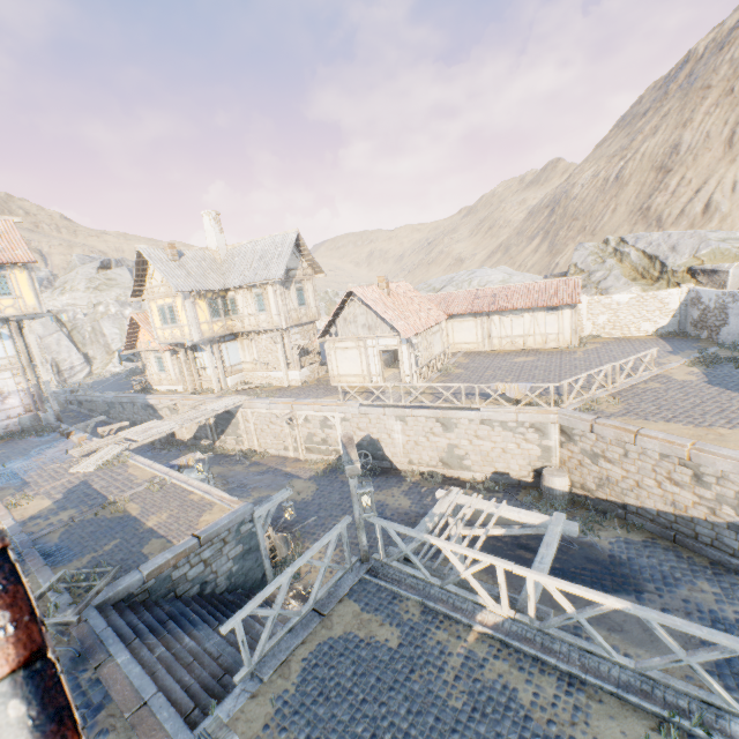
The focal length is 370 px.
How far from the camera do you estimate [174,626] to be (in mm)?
8000

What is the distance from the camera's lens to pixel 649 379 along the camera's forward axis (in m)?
17.0

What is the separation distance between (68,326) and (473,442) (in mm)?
61338

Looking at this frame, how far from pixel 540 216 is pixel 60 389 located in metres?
84.6

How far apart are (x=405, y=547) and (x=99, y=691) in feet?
18.3

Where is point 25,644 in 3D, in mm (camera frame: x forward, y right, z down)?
(648, -602, 483)

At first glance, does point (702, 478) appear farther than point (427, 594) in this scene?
Yes

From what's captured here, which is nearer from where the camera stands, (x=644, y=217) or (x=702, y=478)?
(x=702, y=478)

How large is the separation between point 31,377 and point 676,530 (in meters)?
32.9

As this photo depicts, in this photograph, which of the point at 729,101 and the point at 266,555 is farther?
the point at 729,101

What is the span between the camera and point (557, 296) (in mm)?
24953

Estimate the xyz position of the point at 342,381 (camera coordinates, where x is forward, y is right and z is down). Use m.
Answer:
(23.22, -1.71, 0.76)

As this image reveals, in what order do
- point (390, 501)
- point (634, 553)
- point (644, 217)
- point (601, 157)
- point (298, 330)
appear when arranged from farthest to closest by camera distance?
1. point (601, 157)
2. point (644, 217)
3. point (298, 330)
4. point (390, 501)
5. point (634, 553)

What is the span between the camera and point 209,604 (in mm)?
9648

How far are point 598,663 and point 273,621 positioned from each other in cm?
504

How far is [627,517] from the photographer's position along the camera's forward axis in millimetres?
12844

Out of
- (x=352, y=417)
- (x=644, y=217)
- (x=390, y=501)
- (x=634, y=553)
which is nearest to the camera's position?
(x=634, y=553)

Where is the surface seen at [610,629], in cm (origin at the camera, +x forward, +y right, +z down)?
(926, 603, 652)

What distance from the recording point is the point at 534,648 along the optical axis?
18.9ft

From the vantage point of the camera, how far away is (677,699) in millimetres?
4840

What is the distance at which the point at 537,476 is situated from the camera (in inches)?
612

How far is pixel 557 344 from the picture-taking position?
83.6ft

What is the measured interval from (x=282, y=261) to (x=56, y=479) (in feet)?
51.1
